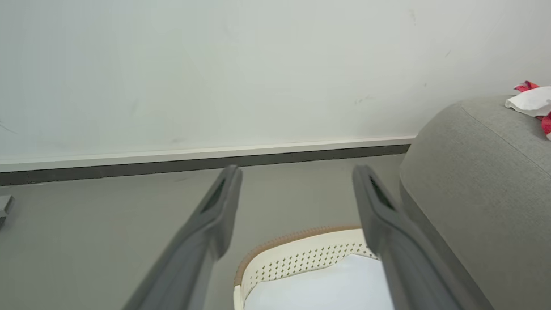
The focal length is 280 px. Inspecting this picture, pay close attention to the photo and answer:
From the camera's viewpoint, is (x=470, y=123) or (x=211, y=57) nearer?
(x=470, y=123)

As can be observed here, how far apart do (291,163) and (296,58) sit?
0.322 metres

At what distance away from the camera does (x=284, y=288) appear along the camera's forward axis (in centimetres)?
49.1

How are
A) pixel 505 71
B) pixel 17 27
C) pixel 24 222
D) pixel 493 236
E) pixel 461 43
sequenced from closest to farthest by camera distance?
1. pixel 493 236
2. pixel 17 27
3. pixel 24 222
4. pixel 461 43
5. pixel 505 71

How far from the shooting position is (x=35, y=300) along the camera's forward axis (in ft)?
1.601

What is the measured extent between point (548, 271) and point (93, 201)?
873mm

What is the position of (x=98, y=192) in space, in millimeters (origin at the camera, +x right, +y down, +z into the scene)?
(-429, 91, 686)

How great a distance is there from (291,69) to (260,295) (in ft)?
1.585

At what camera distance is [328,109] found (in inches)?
29.57

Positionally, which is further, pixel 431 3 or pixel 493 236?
pixel 431 3

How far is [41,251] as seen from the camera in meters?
0.556

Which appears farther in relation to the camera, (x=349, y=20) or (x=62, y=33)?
(x=349, y=20)

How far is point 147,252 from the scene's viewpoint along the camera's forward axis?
57.9 centimetres

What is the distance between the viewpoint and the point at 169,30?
54.6cm

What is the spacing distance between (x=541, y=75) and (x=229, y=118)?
1036 millimetres

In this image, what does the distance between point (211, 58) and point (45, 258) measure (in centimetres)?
51.8

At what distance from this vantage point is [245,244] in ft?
2.012

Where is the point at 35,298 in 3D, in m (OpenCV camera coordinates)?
(-0.422, 0.253, 0.490)

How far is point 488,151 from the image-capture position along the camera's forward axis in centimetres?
45.5

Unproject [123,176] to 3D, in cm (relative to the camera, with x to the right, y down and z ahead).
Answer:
(-39.2, 5.6, 73.0)

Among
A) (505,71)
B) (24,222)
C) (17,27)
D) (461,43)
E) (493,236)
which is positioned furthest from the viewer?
(505,71)

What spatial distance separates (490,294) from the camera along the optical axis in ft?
1.464

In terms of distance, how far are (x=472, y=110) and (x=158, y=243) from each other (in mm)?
695
